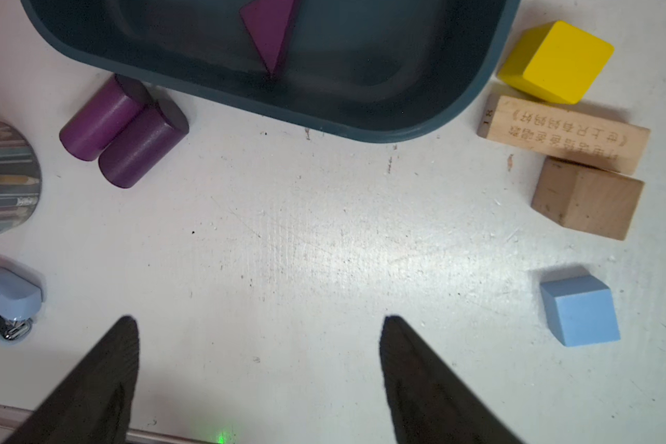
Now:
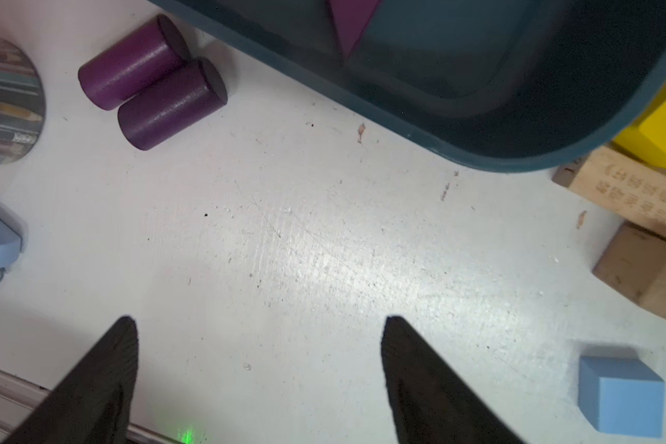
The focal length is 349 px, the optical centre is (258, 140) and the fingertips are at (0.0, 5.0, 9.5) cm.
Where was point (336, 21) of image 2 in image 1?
[257, 45]
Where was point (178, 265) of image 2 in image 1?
[179, 282]
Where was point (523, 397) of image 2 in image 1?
[500, 331]
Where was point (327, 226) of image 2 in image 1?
[297, 218]
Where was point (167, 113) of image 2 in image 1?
[139, 152]
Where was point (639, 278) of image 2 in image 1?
[560, 202]
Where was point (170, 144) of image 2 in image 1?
[149, 177]
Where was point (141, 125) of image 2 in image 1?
[119, 167]
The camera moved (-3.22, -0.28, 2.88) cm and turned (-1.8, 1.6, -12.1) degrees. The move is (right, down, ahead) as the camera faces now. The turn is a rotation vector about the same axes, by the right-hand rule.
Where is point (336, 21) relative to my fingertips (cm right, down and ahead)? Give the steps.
Match in image 1: (257, 45)
Lens distortion: small
Corrected for the turn = (257, 45) rotated by (1.8, -1.6, 12.1) degrees = (269, 34)
Parallax in x = 269 − 336 = -67 px
Pixels from centre = 269 − 258 = 11 px
Depth = (focal length × move right − pixels from centre × move ahead) ÷ parallax = (349 × (-3.22) − 11 × 2.88) ÷ (-67) = (-1123.78 − 31.68) ÷ (-67) = -1155.46 ÷ (-67) = 17.2 cm
Right of the camera ≈ 3.8 cm
Down from the camera ≈ -5.5 cm
From the fingertips = (right, down, depth) − fingertips = (3.8, -5.5, 17.2) − (0.0, 5.0, 9.5) = (3.8, -10.5, 7.7) cm
Would closing now pinch that exact spot? no
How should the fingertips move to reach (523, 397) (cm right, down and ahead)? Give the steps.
Match in image 1: (500, 331)
Lens distortion: small
Corrected for the turn = (500, 331) rotated by (1.8, -1.6, 12.1) degrees = (439, 358)
Parallax in x = 439 − 523 = -84 px
Pixels from centre = 439 − 258 = 181 px
Depth = (focal length × move right − pixels from centre × move ahead) ÷ parallax = (349 × (-3.22) − 181 × 2.88) ÷ (-84) = (-1123.78 − 521.28) ÷ (-84) = -1645.06 ÷ (-84) = 19.6 cm
Right of the camera ≈ 15.0 cm
Down from the camera ≈ 13.6 cm
From the fingertips = (right, down, depth) − fingertips = (15.0, 13.6, 19.6) − (0.0, 5.0, 9.5) = (15.0, 8.6, 10.1) cm
Would closing now pinch that exact spot? no
